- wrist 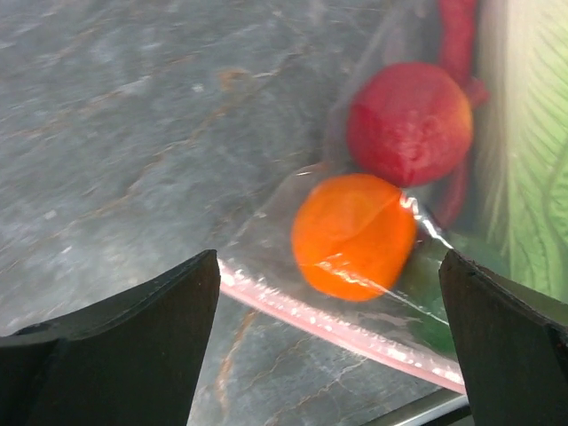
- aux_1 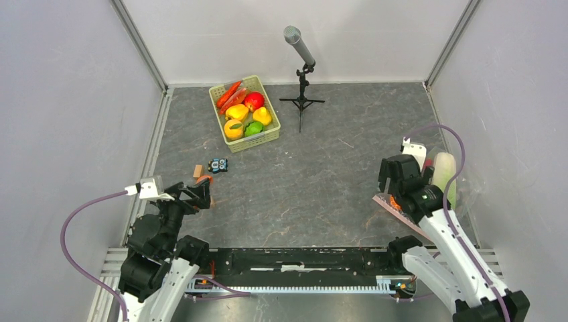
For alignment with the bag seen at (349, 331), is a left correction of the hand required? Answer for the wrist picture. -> No.
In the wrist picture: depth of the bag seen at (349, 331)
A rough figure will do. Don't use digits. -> Twenty-three centimetres.
